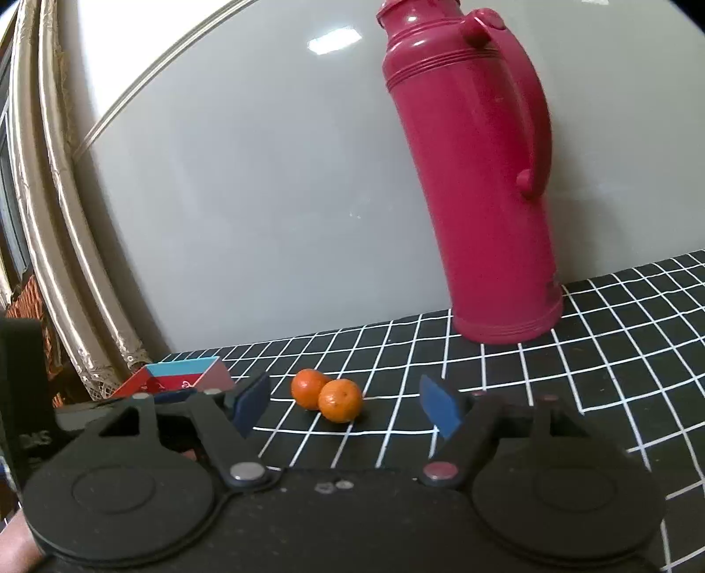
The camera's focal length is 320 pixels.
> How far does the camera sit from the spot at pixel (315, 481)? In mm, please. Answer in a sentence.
In camera coordinates, the spot at pixel (315, 481) has a depth of 55 mm.
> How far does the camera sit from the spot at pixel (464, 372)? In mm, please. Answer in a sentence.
In camera coordinates, the spot at pixel (464, 372) has a depth of 291 mm.
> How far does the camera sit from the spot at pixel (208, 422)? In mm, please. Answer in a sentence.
In camera coordinates, the spot at pixel (208, 422) has a depth of 74 mm.
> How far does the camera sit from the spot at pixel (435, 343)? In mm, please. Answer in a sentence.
In camera coordinates, the spot at pixel (435, 343) has a depth of 353 mm.
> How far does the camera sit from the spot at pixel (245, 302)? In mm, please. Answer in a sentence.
In camera coordinates, the spot at pixel (245, 302) has a depth of 561 mm.
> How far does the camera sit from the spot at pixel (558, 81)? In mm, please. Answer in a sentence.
In camera coordinates, the spot at pixel (558, 81) has a depth of 267 mm.
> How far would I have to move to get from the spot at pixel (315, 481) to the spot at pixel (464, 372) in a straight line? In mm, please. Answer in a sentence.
As the crow flies, the spot at pixel (315, 481) to the spot at pixel (464, 372) is 266 mm.
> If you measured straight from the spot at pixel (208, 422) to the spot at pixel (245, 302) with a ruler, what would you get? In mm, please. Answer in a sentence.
distance from the spot at pixel (208, 422) to the spot at pixel (245, 302) is roughly 507 mm
